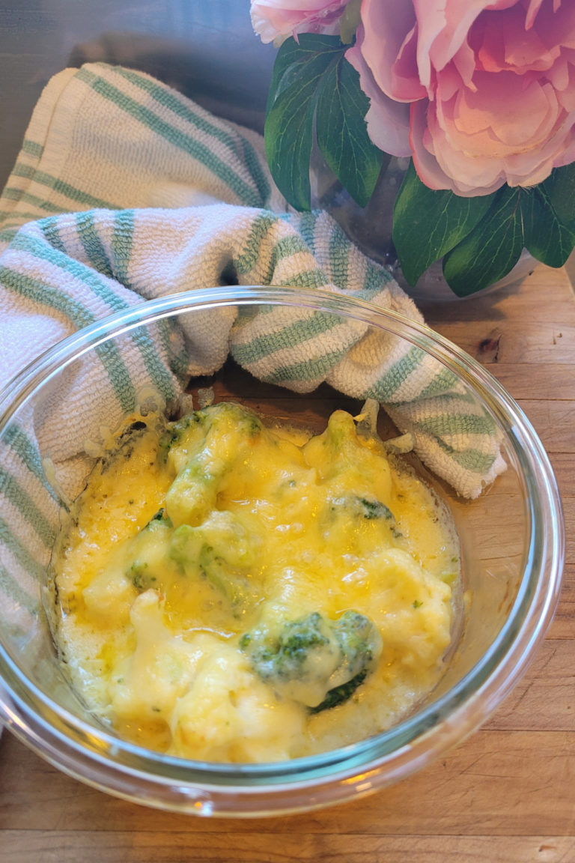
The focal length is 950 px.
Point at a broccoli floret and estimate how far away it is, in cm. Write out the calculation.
Location: (315, 658)
Edge pixels: (251, 663), (379, 652)
Apparent size = √((379 − 251)² + (663 − 652)²) = 128 px
Actual size ≈ 4.1 cm
Depth = focal length × actual size / apparent size = 950 × 4.1 / 128 = 30.4 cm
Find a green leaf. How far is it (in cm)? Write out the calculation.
Location: (296, 113)
Edge pixels: (284, 196), (308, 34)
Apparent size = √((308 − 284)² + (196 − 34)²) = 164 px
Actual size ≈ 6.2 cm
Depth = focal length × actual size / apparent size = 950 × 6.2 / 164 = 35.9 cm
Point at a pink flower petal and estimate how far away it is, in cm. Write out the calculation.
Location: (382, 108)
Edge pixels: (358, 28), (400, 154)
Apparent size = √((400 − 358)² + (154 − 28)²) = 133 px
Actual size ≈ 4.6 cm
Depth = focal length × actual size / apparent size = 950 × 4.6 / 133 = 32.9 cm
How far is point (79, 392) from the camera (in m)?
0.358
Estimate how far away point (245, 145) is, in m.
0.446
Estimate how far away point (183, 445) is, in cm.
36.2
